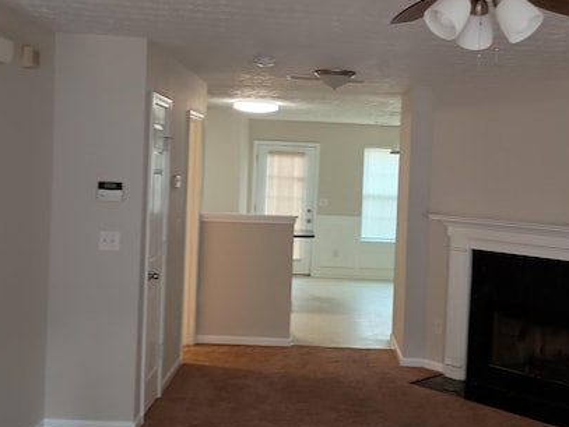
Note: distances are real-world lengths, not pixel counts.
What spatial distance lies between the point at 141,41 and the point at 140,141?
59cm

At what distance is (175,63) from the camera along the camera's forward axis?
4450mm

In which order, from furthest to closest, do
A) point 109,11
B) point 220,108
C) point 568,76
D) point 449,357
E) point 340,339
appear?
point 220,108 → point 340,339 → point 449,357 → point 568,76 → point 109,11

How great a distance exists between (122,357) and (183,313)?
169 centimetres

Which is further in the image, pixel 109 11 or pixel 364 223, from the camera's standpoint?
pixel 364 223

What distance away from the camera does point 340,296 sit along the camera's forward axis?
27.5ft

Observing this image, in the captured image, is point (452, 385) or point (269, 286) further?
point (269, 286)

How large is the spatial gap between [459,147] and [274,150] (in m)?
4.84

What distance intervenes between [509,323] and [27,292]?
339 centimetres

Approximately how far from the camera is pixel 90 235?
390 centimetres

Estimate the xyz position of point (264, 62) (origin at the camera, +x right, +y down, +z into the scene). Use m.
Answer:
(-0.13, -1.00, 4.19)

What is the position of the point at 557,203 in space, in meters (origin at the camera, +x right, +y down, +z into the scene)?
(2.02, -0.08, 4.55)

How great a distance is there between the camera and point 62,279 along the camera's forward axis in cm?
392

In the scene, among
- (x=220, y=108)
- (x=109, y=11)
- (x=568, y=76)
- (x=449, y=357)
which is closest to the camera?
(x=109, y=11)

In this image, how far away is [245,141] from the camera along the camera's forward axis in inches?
363

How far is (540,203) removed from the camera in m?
4.64

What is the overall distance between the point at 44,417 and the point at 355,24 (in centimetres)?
292

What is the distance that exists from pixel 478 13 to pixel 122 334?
294 cm

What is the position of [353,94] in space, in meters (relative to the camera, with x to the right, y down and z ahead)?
(0.64, -1.12, 5.88)

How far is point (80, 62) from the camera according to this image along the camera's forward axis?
3.80 metres

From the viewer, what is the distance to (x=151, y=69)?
3.91 metres

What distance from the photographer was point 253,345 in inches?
234

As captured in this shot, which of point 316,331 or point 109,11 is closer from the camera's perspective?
point 109,11
